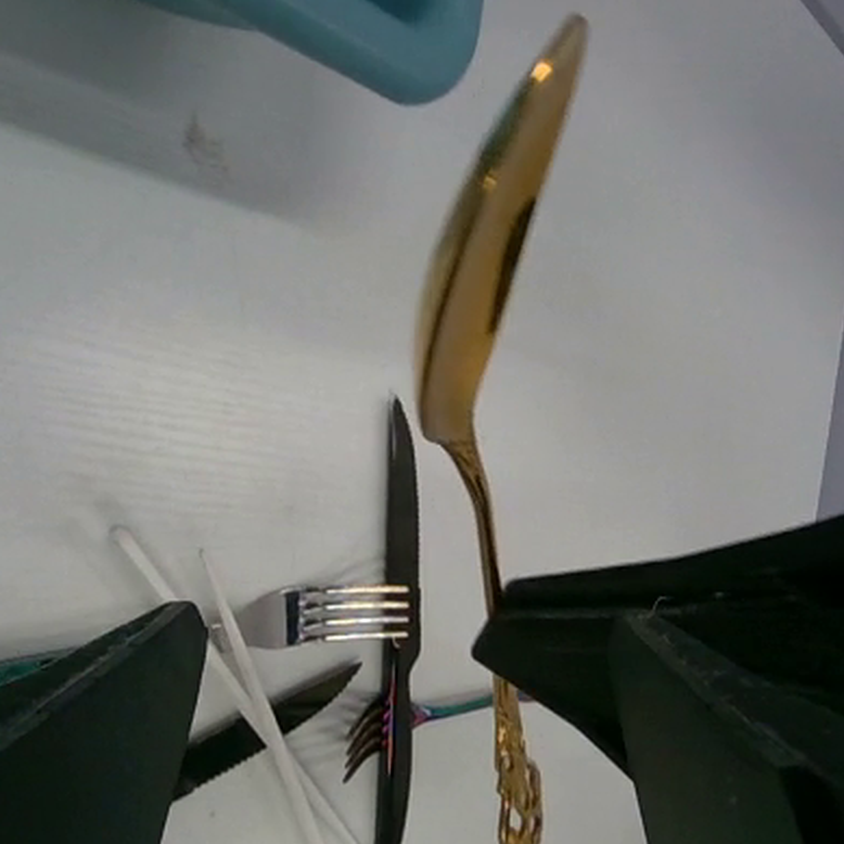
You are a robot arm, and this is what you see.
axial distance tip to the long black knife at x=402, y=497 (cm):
17
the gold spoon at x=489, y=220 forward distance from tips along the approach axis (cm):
2
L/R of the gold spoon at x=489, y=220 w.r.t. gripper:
right
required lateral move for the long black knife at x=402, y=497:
left
